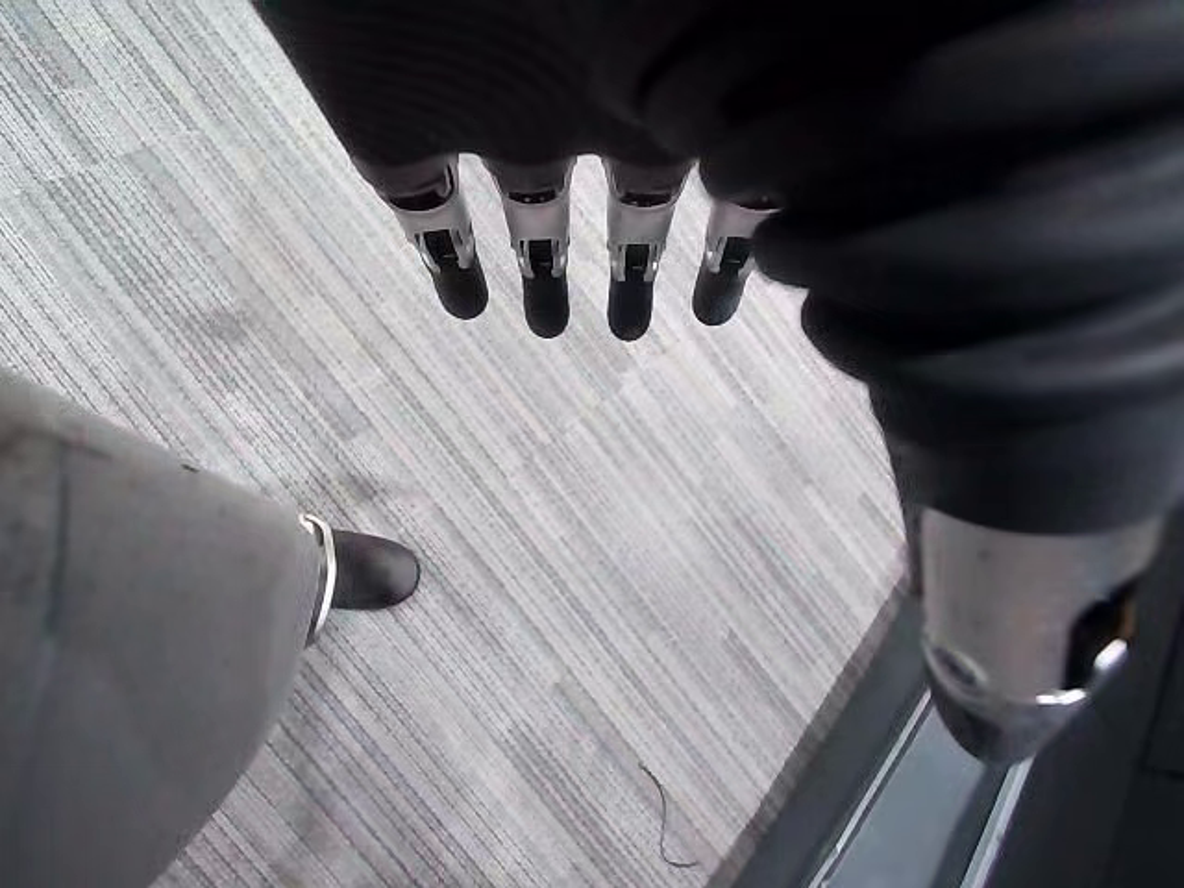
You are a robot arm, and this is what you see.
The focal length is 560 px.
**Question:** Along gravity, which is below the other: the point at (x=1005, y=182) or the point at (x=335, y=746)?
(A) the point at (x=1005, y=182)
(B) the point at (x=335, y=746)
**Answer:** (B)

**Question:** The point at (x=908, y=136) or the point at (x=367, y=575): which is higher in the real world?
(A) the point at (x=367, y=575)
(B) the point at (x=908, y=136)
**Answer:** (B)

